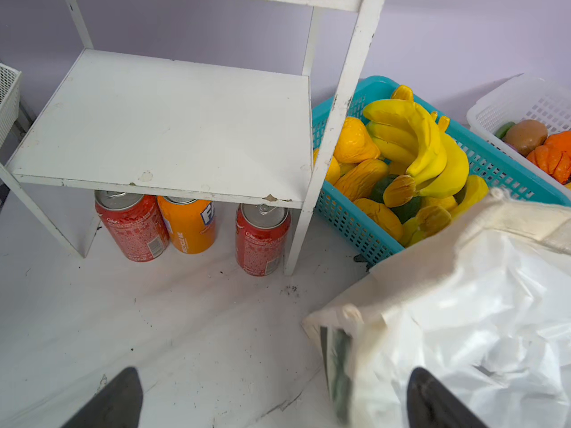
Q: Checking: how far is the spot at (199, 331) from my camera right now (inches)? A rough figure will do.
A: 15 inches.
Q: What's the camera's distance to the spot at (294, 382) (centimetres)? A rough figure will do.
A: 35 centimetres.
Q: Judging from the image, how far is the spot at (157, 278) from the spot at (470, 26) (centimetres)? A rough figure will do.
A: 62 centimetres.
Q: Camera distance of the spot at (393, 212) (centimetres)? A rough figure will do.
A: 43 centimetres.
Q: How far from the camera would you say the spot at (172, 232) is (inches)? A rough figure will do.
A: 15 inches.
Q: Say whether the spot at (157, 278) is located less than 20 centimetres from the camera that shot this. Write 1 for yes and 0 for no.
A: 0
